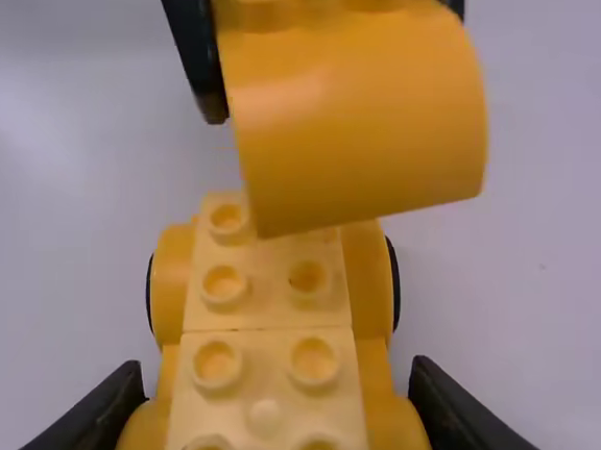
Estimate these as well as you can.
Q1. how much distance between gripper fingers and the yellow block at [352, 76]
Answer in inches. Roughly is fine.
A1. 3 inches.

